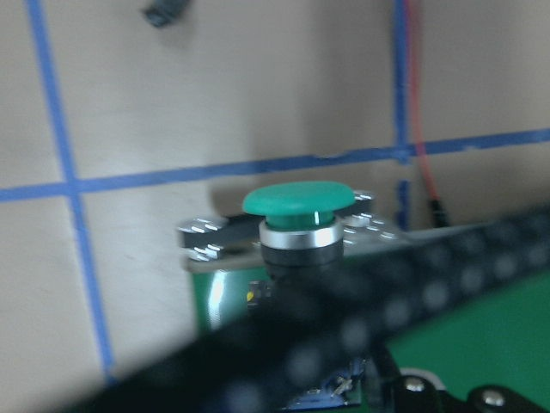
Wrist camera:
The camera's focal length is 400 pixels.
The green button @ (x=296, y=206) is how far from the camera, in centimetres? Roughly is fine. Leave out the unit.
19
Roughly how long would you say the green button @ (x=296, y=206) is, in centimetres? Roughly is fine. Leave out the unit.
5
